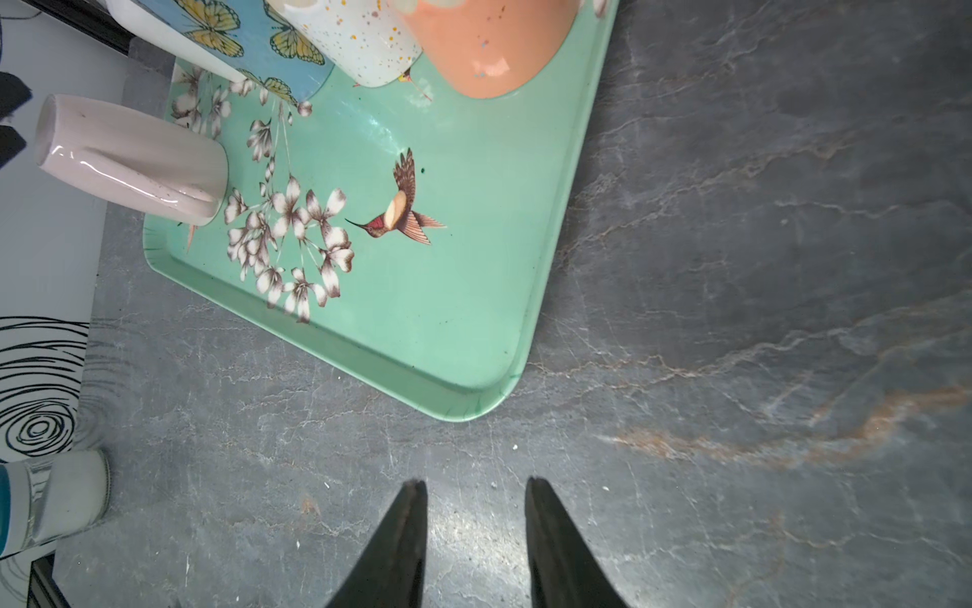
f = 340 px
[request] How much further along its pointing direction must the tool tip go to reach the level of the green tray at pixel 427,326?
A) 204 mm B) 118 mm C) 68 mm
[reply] B
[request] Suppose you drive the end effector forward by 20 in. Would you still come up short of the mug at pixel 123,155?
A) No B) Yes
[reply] A
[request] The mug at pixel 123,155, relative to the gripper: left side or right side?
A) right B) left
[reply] B
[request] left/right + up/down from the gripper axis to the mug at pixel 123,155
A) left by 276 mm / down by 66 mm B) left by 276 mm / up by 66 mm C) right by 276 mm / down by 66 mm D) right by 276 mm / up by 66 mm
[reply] B
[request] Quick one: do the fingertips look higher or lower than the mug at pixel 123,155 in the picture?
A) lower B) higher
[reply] A
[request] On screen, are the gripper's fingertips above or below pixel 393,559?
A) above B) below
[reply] A
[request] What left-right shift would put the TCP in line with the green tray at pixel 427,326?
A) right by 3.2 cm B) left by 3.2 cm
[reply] B
